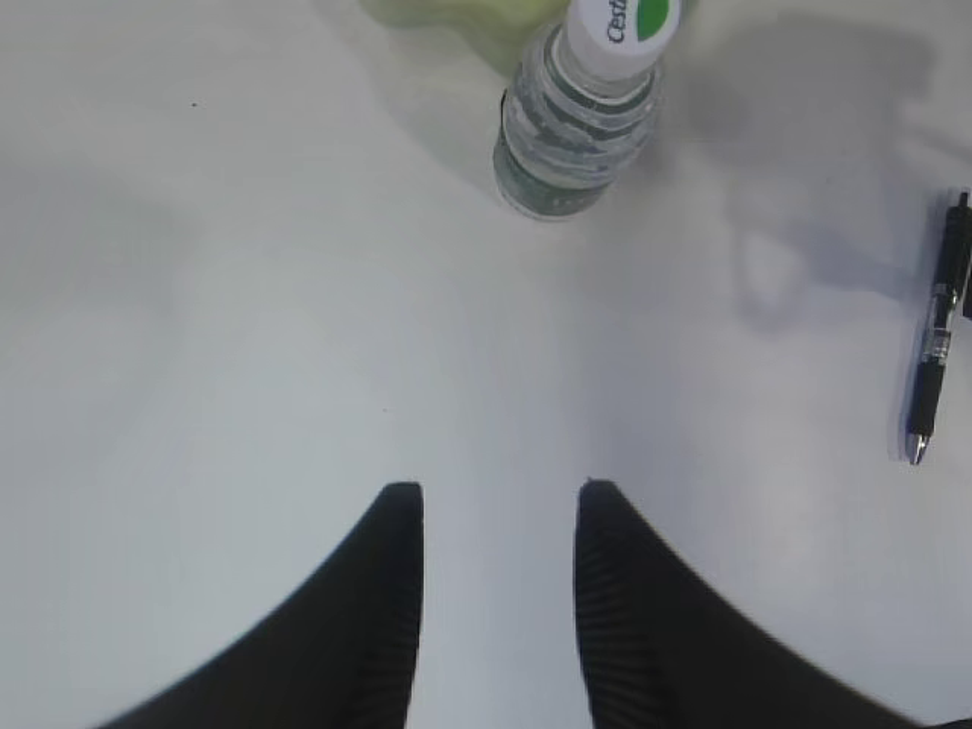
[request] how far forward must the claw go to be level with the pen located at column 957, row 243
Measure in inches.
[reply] approx. 11.5 inches
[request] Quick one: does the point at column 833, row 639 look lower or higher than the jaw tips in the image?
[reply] lower
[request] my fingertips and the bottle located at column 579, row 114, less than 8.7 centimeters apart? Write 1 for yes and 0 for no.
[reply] 0
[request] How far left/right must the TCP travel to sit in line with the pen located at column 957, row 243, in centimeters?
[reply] 24.5 centimeters to the right
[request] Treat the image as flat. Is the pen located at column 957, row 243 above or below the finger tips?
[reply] above
